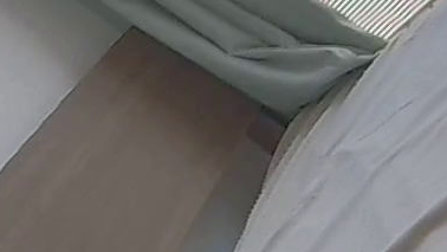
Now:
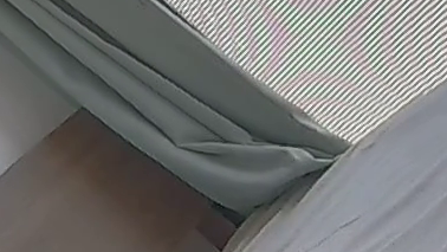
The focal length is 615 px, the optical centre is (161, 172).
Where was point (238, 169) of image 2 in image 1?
[286, 71]
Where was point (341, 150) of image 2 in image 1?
[380, 46]
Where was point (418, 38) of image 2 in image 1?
out of view
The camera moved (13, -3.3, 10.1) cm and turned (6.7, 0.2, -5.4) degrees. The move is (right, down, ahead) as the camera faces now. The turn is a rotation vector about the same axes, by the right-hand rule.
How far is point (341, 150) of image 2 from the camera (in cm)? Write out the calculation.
In image 1: (380, 46)
Lens distortion: too large to triangulate
Depth by eye ≈ 122.4 cm
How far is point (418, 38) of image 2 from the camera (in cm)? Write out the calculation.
In image 1: out of view, so can't triangulate
Depth by eye ≈ 108.3 cm
